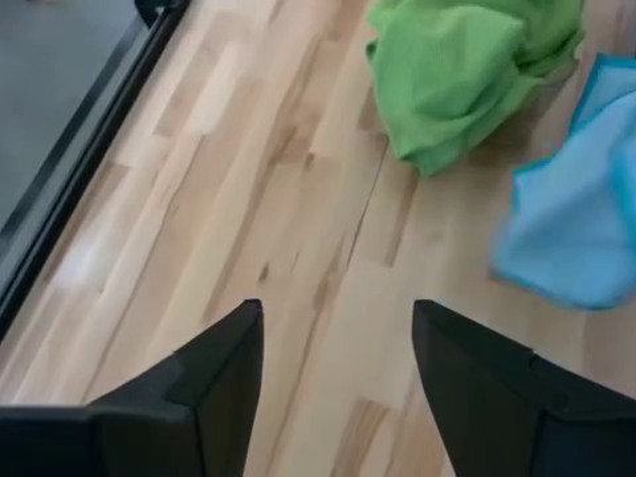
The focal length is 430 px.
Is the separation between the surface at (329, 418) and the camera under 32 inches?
yes
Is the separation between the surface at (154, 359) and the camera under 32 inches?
yes
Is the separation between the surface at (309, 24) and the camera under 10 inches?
no
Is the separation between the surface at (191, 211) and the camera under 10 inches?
no
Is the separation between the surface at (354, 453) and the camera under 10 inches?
no
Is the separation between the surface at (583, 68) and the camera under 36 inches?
yes
